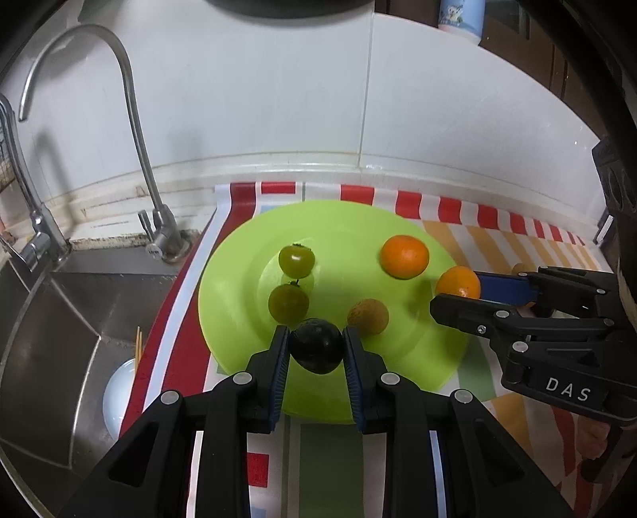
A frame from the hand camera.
| farther target (pixel (193, 379), pixel (183, 106)) | Pixel (183, 106). |
| pixel (244, 173) z distance from camera | 10.6in. |
| camera proximity pixel (294, 284) vs pixel (378, 401) | Pixel (378, 401). |
| pixel (385, 324) depth from viewpoint | 6.3in. |
| pixel (408, 360) camera range | 5.8in. |
